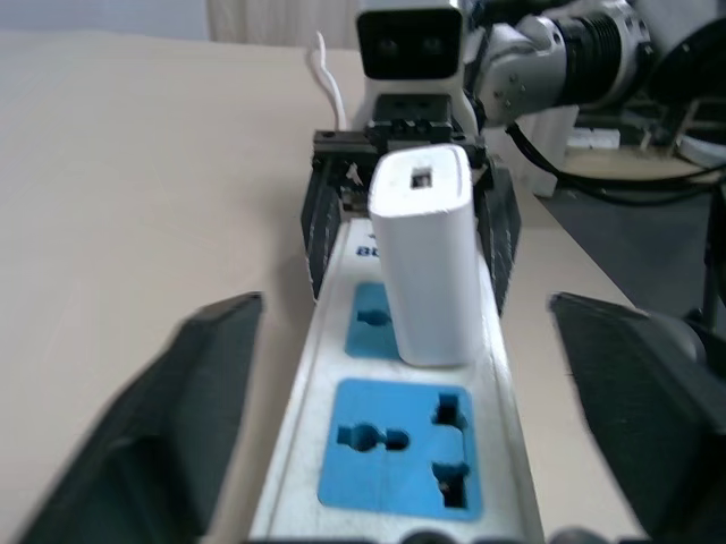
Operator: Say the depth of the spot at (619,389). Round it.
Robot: 3 inches
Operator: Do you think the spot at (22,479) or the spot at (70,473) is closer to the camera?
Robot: the spot at (70,473)
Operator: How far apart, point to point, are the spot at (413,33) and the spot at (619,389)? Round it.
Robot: 6 inches
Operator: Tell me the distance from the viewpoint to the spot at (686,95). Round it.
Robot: 11 inches
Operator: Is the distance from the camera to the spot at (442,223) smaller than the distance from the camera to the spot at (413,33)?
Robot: yes
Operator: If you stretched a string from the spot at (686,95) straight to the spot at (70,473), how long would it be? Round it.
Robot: 14 inches
